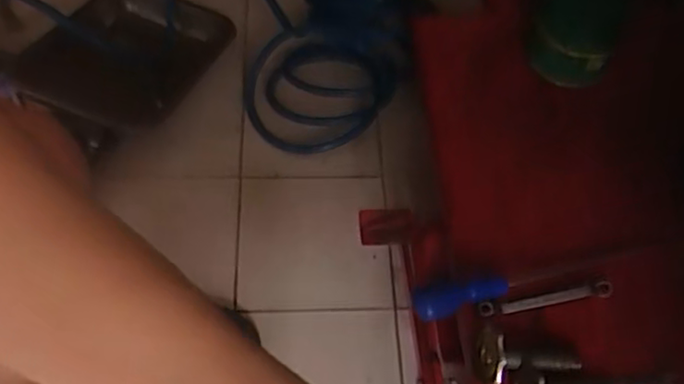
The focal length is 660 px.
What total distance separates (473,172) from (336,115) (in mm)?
210

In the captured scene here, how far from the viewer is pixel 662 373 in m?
0.60

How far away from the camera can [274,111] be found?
929 millimetres

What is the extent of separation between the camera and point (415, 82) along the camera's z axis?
2.909 ft

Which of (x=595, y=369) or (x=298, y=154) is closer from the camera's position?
(x=595, y=369)

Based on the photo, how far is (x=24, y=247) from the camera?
0.745ft

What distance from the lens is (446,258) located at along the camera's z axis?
2.439 ft

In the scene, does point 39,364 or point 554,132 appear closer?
point 39,364

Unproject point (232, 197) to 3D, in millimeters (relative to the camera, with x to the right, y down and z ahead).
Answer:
(-147, 7, 890)

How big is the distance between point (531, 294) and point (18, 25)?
845mm

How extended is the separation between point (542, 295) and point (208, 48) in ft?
1.99

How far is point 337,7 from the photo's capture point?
90.5cm

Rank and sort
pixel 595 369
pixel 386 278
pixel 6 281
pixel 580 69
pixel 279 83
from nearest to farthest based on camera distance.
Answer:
pixel 6 281 → pixel 595 369 → pixel 580 69 → pixel 386 278 → pixel 279 83

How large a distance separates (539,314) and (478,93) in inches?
12.08

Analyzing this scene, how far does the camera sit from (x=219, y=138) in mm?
911

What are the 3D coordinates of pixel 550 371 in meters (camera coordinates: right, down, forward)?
(0.184, 0.158, 0.586)

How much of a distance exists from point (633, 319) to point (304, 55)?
563 mm

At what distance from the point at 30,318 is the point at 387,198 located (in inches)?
26.45

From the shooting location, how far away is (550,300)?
63.3 cm

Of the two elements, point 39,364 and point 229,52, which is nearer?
point 39,364

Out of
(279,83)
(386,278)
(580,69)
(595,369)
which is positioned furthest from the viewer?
(279,83)

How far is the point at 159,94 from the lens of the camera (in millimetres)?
906

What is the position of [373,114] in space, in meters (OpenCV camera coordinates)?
(0.044, -0.107, 0.908)
